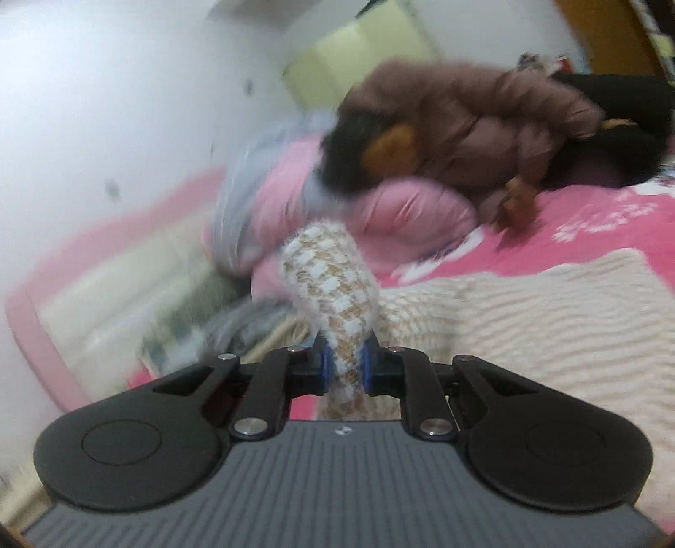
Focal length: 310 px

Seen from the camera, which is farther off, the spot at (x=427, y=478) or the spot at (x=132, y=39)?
Looks like the spot at (x=132, y=39).
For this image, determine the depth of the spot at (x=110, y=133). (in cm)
114.3cm or so.
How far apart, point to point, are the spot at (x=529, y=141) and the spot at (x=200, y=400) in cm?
I'd say 74.9cm.
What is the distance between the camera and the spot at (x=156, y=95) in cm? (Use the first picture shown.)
136.2cm from the camera.
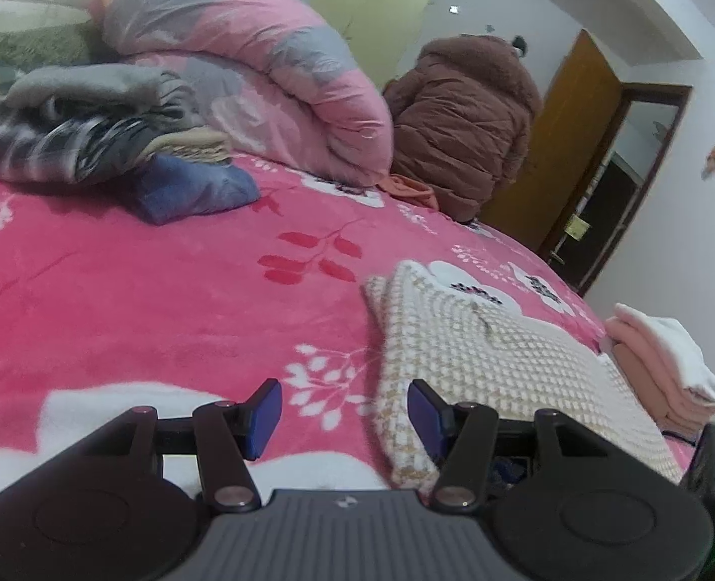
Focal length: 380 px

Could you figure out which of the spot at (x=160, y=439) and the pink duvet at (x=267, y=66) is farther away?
The pink duvet at (x=267, y=66) is the farther one.
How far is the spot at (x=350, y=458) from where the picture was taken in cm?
About 20.4cm from the camera.
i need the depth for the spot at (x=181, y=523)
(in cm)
4.8cm or so.
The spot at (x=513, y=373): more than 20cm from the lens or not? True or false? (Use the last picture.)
True.
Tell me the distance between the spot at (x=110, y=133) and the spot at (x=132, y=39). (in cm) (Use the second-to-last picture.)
Approximately 77.4cm.
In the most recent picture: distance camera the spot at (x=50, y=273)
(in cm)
About 20.0cm from the camera.
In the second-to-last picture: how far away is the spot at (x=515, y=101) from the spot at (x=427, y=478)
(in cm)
Best guess: 73.8cm.
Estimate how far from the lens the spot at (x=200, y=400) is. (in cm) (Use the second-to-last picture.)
6.3cm or so.
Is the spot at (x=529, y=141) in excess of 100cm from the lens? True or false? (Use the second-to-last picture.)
False.
